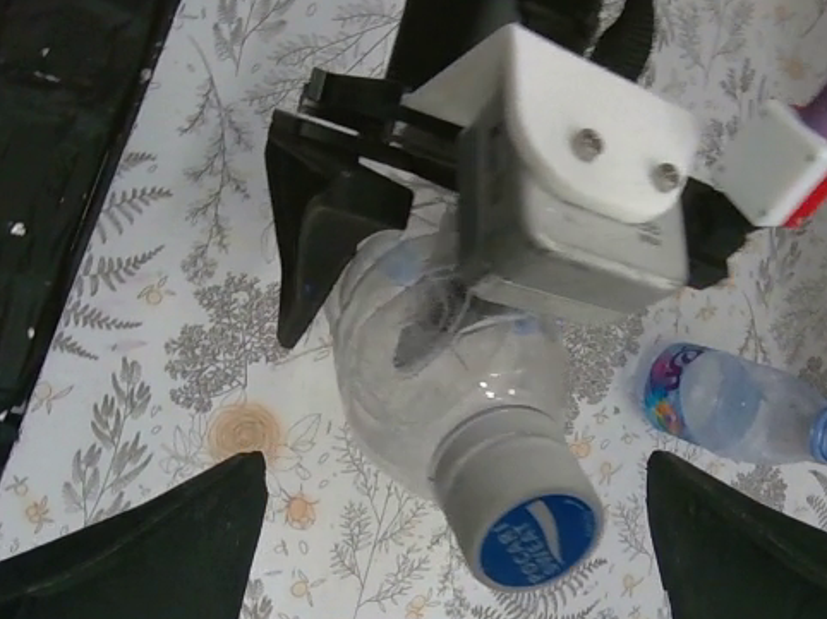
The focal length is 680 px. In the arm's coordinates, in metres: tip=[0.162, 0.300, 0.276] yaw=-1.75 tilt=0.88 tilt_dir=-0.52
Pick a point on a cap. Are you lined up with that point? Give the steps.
Cap: at (519, 501)
Where the gripper would land, going straight down: (454, 467)
Error right in the image ≈ 0.002 m
Error up in the image ≈ -0.002 m
Image right, in the arm's axes = (cos(yaw), sin(yaw)) = (cos(-1.75), sin(-1.75)) = (-0.178, -0.984)
Image up, in the arm's axes = (-sin(yaw), cos(yaw)) = (0.984, -0.178)
Move = error right · image right + error up · image up = 0.002 · (-0.178, -0.984) + (-0.002) · (0.984, -0.178) = (-0.002, -0.002) m
Goal = tip + move = (0.162, 0.300) + (-0.002, -0.002) = (0.160, 0.298) m
Distance to move = √((-0.002)² + (-0.002)²) = 0.003 m
Lined up (within 0.02 m)? 0.003 < 0.02, so yes
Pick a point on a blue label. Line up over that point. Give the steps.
Blue label: at (541, 537)
Where the gripper would land, going straight down: (454, 467)
Error right in the image ≈ 0.009 m
Error up in the image ≈ -0.010 m
Image right, in the arm's axes = (cos(yaw), sin(yaw)) = (cos(-1.75), sin(-1.75)) = (-0.178, -0.984)
Image up, in the arm's axes = (-sin(yaw), cos(yaw)) = (0.984, -0.178)
Move = error right · image right + error up · image up = 0.009 · (-0.178, -0.984) + (-0.010) · (0.984, -0.178) = (-0.011, -0.007) m
Goal = tip + move = (0.162, 0.300) + (-0.011, -0.007) = (0.151, 0.293) m
Distance to move = √((-0.011)² + (-0.007)²) = 0.013 m
Lined up to begin with (within 0.02 m)? 0.013 < 0.02, so yes
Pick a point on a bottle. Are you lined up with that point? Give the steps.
Bottle: at (747, 412)
Where the gripper would land, going straight down: (454, 467)
Error right in the image ≈ 0.231 m
Error up in the image ≈ -0.010 m, after correcting for the viewing angle (in raw pixels, the point is above the landing spot)
Image right, in the arm's axes = (cos(yaw), sin(yaw)) = (cos(-1.75), sin(-1.75)) = (-0.178, -0.984)
Image up, in the arm's axes = (-sin(yaw), cos(yaw)) = (0.984, -0.178)
Move = error right · image right + error up · image up = 0.231 · (-0.178, -0.984) + (-0.010) · (0.984, -0.178) = (-0.051, -0.226) m
Goal = tip + move = (0.162, 0.300) + (-0.051, -0.226) = (0.111, 0.074) m
Distance to move = √((-0.051)² + (-0.226)²) = 0.232 m
Lined up (within 0.02 m)? 0.232 ≥ 0.02, so no
